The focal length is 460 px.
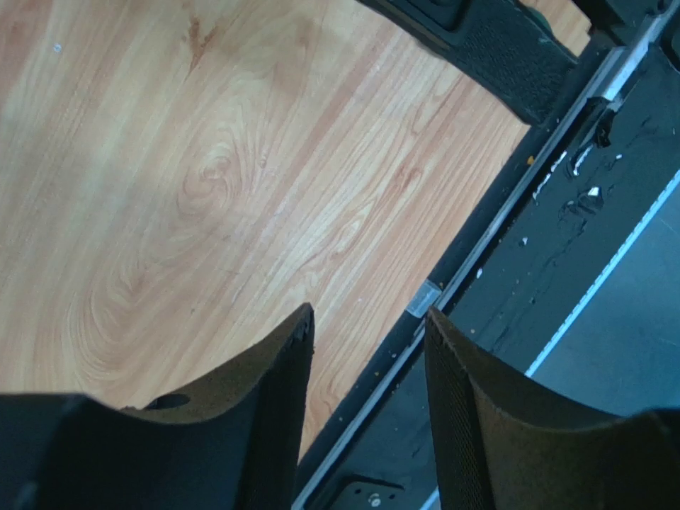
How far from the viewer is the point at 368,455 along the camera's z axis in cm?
39.3

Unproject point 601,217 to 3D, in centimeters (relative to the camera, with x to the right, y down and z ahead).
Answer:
(21.4, -3.1, 36.1)

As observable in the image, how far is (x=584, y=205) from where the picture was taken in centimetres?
35.0

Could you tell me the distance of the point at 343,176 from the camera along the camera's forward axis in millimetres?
282

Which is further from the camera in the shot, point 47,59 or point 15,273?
point 15,273

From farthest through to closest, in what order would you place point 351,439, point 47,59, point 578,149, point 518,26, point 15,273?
1. point 351,439
2. point 578,149
3. point 15,273
4. point 47,59
5. point 518,26

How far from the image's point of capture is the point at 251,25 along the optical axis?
0.768 ft

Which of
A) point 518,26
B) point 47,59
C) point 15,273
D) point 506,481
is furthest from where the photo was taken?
point 15,273

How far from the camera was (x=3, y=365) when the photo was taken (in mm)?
266

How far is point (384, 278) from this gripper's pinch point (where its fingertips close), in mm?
176

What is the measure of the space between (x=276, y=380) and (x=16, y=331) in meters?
0.237

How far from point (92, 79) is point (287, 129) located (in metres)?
0.096

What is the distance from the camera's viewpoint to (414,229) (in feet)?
1.031

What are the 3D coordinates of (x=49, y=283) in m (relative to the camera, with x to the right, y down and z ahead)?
(-0.155, 0.015, 0.255)

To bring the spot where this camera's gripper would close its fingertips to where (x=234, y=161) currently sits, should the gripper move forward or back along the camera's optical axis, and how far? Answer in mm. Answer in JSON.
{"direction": "forward", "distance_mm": 110}

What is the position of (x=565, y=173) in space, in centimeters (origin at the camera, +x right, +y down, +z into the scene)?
(17.0, -6.1, 33.5)

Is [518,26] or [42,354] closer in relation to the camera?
[518,26]

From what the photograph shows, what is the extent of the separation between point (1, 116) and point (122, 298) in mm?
107

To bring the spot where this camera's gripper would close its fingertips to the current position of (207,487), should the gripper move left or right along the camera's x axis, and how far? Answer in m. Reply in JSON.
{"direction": "left", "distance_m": 0.025}

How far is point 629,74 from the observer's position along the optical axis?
31.7 centimetres

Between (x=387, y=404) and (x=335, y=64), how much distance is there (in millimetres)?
261

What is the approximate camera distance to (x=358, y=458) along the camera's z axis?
1.282 feet

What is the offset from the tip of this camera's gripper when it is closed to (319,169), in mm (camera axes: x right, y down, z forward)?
(-21, -71, 127)

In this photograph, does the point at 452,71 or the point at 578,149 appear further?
the point at 578,149

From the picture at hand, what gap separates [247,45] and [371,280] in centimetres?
16.5

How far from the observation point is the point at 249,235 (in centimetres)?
27.9

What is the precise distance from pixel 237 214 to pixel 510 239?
0.668 feet
